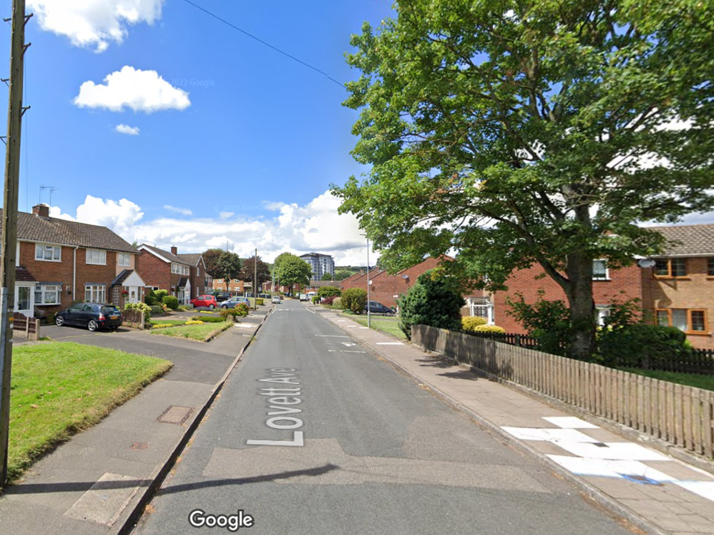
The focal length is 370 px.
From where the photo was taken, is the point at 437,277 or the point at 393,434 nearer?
the point at 393,434

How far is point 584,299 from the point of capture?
10697 mm

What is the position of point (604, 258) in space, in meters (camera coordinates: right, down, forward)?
(7.89, -0.27, 11.93)

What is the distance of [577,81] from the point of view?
337 inches

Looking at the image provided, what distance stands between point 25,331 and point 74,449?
13.2 meters

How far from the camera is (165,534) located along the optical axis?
3592mm

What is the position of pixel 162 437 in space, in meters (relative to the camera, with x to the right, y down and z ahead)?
(-3.11, 2.72, 5.89)

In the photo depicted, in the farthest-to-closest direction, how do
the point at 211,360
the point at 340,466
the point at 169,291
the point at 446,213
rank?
the point at 169,291 → the point at 211,360 → the point at 446,213 → the point at 340,466

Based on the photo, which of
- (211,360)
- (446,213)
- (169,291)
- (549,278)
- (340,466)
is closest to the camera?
(340,466)

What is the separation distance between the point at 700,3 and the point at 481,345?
946 cm

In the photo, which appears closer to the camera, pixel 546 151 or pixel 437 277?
pixel 546 151

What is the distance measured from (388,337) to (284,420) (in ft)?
53.7

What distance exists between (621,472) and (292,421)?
17.5 feet

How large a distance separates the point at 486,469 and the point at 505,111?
31.2 feet

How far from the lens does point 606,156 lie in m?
8.76

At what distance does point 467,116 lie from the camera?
11630 mm

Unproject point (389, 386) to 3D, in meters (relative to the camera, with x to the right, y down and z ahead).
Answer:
(0.92, 3.41, 10.60)

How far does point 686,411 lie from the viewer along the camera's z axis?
19.1ft

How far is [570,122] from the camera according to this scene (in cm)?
881

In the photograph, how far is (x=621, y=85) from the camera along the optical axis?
7461mm

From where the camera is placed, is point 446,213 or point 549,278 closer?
point 446,213

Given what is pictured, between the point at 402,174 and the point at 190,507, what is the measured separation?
9.68 m

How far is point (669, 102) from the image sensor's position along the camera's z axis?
744 centimetres
